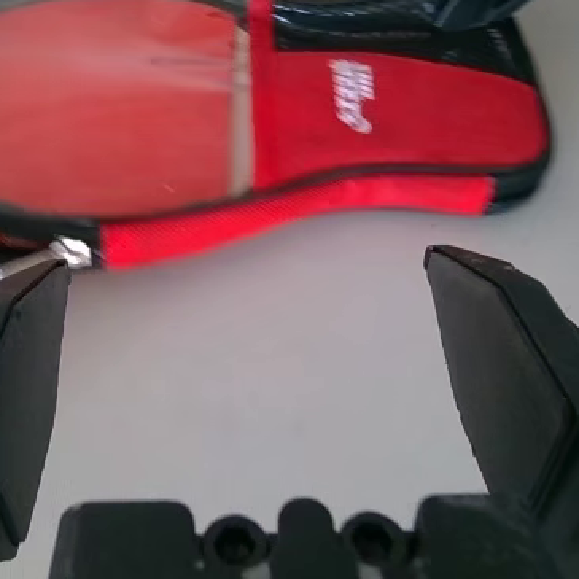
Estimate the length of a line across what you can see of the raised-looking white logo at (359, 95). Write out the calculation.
Physical span ≈ 1.6 cm
Opposite edges: (335, 97), (373, 94)
Span in the image = √((373 - 335)² + (97 - 94)²) = 38 px
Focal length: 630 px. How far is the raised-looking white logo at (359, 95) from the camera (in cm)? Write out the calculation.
Depth = focal length × physical span / span in the image = 630 × 1.6 / 38 = 26.5 cm
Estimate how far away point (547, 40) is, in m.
0.33
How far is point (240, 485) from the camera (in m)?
0.19
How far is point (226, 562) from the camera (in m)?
0.07
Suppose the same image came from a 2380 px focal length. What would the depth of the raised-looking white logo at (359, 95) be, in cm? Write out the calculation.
Depth = focal length × physical span / span in the image = 2380 × 1.6 / 38 = 100.2 cm
